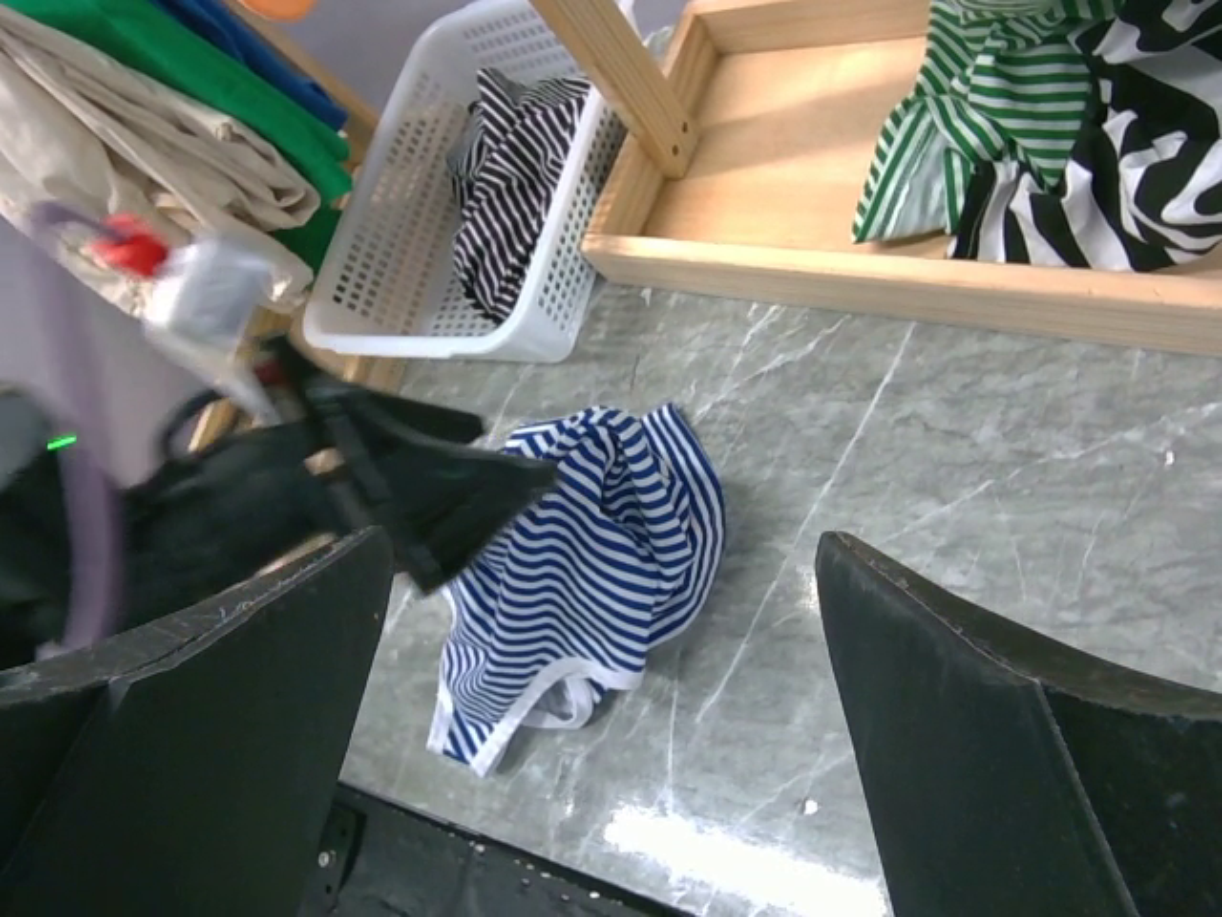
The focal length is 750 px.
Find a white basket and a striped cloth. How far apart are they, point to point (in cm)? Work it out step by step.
White basket: pixel (388, 297), depth ≈ 70.5 cm
Striped cloth: pixel (604, 568), depth ≈ 44.6 cm
Offset across the image ≈ 30.2 cm
Depth offset = 70.5 - 44.6 = 25.9 cm
Straight-line distance = sqrt(offset across the image^2 + depth offset^2) = sqrt(30.2^2 + 25.9^2) = 39.8 cm
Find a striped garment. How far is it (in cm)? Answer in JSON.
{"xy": [1003, 81], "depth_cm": 38.8}
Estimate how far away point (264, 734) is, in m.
0.100
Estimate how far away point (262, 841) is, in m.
0.100
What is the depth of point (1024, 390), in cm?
42.8
